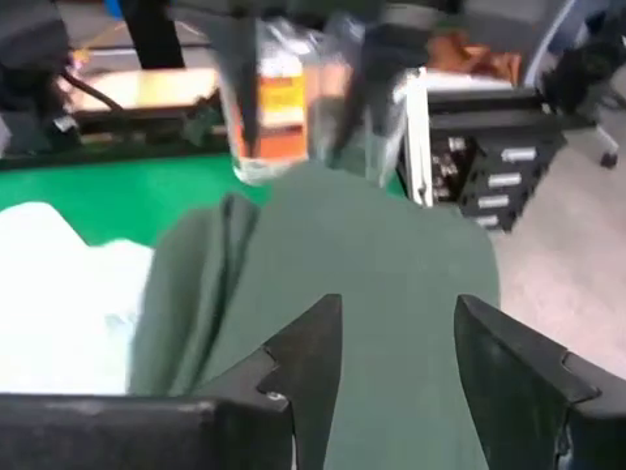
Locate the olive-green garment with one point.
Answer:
(357, 287)

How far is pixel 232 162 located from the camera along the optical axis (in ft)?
1.520

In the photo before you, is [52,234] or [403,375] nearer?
[403,375]

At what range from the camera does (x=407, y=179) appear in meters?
0.427

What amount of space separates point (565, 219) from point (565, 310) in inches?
15.64

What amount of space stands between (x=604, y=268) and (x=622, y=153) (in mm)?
709

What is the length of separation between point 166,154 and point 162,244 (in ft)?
0.685

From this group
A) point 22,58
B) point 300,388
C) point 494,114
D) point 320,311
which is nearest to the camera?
point 300,388

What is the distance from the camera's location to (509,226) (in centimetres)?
62.5

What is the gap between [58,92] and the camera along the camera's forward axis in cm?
42.5

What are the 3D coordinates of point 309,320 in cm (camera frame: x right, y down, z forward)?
(-0.1, 1.7, 8.6)

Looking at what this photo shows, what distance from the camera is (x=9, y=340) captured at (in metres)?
0.262

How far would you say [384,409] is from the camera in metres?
0.258

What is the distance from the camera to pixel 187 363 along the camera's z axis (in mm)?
246

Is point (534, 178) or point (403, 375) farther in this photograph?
point (534, 178)

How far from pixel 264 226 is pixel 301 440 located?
248mm

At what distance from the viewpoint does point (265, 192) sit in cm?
43.3

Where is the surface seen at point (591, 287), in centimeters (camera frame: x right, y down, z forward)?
(90.6, 17.2, 129.4)
